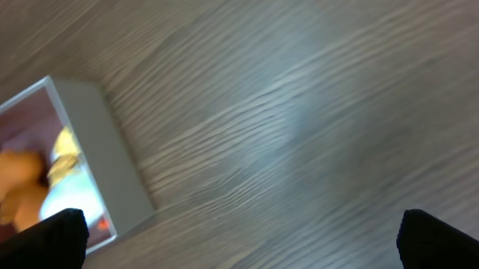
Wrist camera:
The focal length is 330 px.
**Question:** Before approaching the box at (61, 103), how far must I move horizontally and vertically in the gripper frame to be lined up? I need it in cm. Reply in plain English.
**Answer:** You'd move 19.4 cm left and 7.3 cm down.

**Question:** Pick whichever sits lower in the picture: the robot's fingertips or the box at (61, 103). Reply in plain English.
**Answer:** The robot's fingertips are lower in the picture.

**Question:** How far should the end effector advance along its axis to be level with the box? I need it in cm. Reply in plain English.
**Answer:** 25.4 cm or so.

